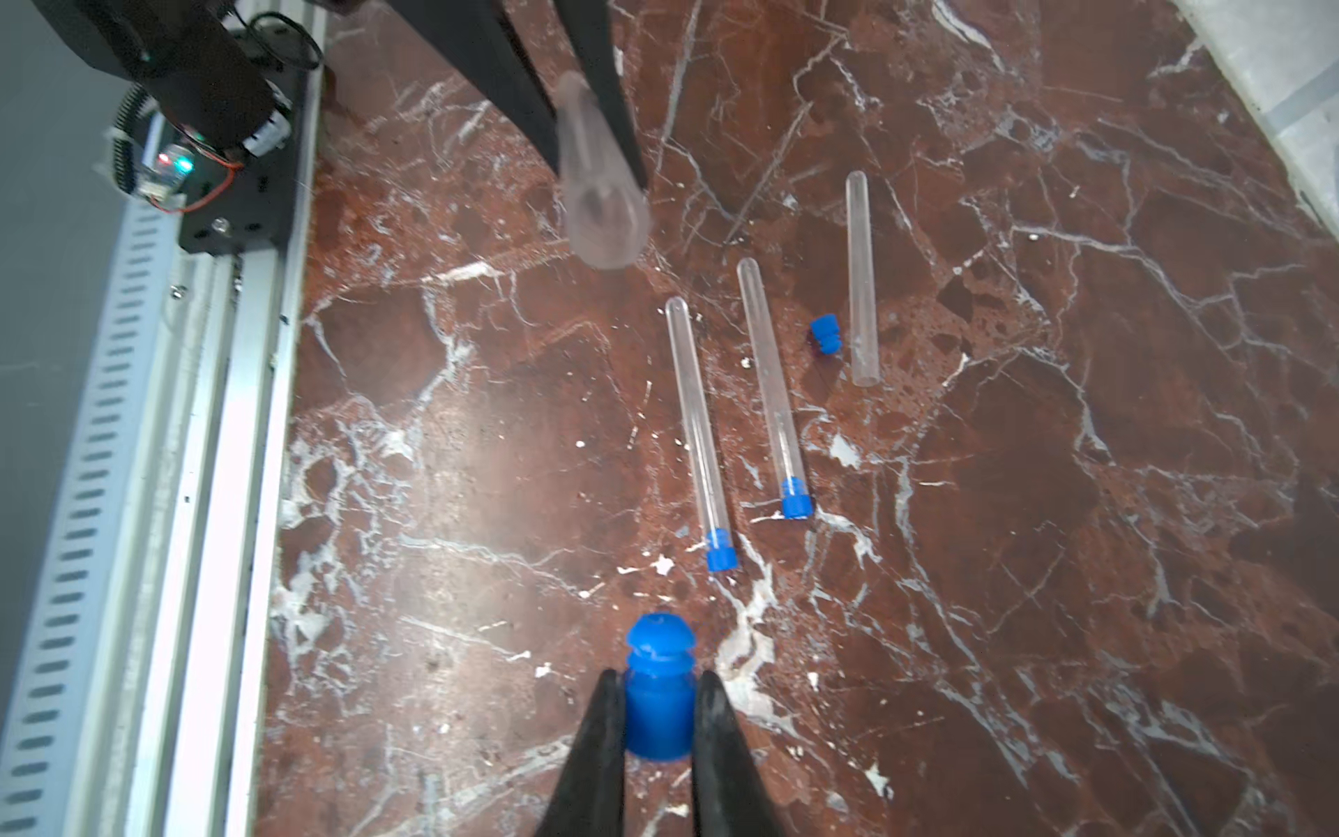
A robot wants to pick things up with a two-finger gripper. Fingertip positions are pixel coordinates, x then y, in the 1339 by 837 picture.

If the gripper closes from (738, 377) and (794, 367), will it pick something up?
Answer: Yes

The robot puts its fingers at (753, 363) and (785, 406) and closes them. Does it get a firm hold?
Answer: No

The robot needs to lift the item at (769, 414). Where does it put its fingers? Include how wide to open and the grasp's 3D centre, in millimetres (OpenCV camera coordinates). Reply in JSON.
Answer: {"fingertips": [[739, 386], [796, 378]], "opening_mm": 36, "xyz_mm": [71, -23, 294]}

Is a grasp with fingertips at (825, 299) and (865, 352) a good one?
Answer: No

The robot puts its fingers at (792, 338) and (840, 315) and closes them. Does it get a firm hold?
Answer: Yes

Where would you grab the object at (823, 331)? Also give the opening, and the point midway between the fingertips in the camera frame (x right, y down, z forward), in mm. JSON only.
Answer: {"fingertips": [[797, 347], [849, 334]], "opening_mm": 35, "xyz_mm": [108, -48, 301]}

